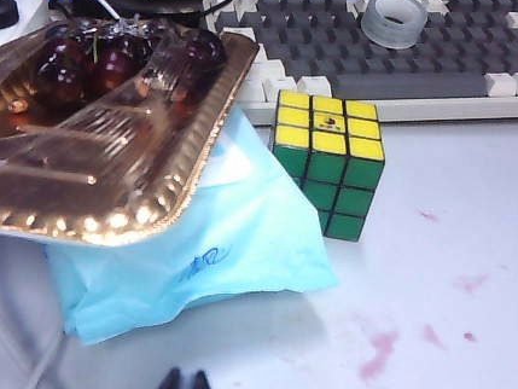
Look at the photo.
- Estimate the left/right move needed to align the gripper with the gold tray @ (x=25, y=151). Report lengths in cm. Roughly is fine.
- Left 7 centimetres.
- Is the gold tray @ (x=25, y=151) beyond where the jaws end up after a 20 centimetres advance along their pointing direction? Return a boolean.
- False
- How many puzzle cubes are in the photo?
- There is one puzzle cube.
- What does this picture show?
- A shiny gold tray holding dark round fruit sits above a light blue packet on a white desk, next to a puzzle cube and a keyboard.
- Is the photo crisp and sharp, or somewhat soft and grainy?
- It is somewhat soft and grainy.
